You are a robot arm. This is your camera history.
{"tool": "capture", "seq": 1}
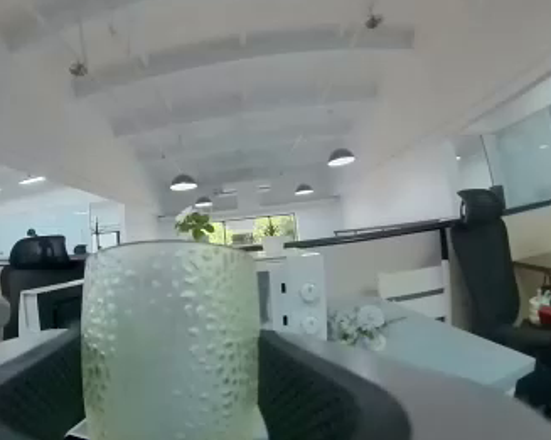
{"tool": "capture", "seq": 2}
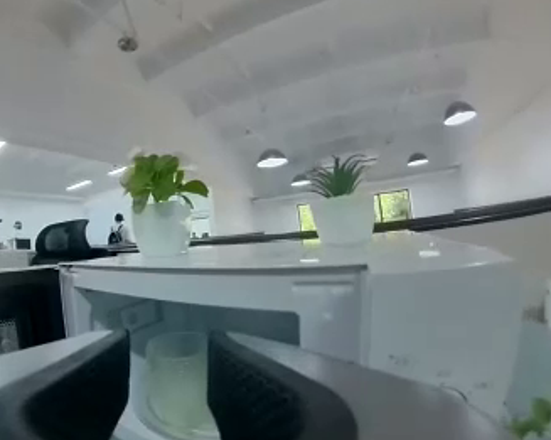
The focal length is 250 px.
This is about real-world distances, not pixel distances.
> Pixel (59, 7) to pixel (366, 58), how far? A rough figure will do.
4.1 m.
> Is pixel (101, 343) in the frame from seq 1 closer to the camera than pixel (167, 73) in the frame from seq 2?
Yes.
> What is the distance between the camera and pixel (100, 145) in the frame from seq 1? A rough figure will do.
3.9 m.
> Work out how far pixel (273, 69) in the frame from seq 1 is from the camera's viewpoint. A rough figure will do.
3.7 m.
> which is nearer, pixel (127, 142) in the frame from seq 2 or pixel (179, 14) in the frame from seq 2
Pixel (179, 14) in the frame from seq 2.
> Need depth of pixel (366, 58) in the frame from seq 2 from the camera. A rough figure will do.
3.6 m.
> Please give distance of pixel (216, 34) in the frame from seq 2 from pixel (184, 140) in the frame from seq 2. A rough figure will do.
2.1 m.
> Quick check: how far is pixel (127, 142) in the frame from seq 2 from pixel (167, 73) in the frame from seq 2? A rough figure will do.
1.3 m.
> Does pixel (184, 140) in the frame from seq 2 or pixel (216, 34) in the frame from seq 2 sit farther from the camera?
Pixel (184, 140) in the frame from seq 2.
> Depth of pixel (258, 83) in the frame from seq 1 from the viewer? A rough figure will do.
3.9 m.
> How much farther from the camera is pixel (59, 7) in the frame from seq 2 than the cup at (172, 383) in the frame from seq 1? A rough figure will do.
1.5 m.
